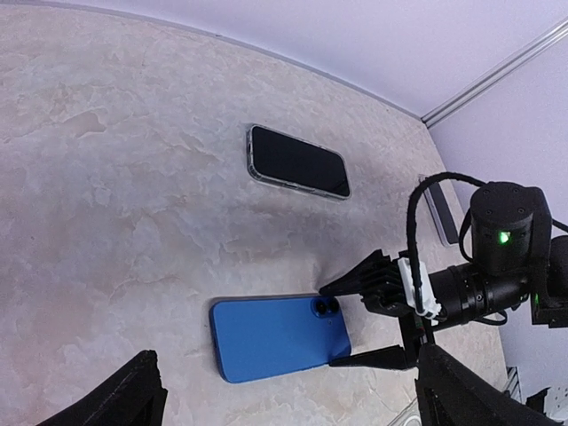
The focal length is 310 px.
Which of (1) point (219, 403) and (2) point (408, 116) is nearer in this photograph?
(1) point (219, 403)

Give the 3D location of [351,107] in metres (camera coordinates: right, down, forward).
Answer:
(0.121, -0.195, 0.548)

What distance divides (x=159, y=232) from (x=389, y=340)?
29.9 cm

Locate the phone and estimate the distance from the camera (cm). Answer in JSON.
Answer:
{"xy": [280, 336], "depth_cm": 27.1}

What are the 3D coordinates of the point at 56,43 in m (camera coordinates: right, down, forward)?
(-0.257, -0.191, 0.250)

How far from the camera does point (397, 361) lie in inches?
9.38

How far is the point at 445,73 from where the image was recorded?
2.100 ft

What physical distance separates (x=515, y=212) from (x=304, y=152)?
263 millimetres

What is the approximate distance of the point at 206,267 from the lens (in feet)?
0.877

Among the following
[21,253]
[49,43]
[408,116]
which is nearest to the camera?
[21,253]

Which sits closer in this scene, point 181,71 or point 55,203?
point 55,203

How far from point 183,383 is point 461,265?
26.2 centimetres

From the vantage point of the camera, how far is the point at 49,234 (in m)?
0.196

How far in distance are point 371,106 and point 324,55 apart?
0.485 feet

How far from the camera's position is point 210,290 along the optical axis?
26.1cm

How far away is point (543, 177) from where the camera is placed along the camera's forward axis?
1.883 ft

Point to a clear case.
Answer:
(297, 161)

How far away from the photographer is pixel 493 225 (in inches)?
7.69

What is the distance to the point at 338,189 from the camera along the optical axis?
40.2cm
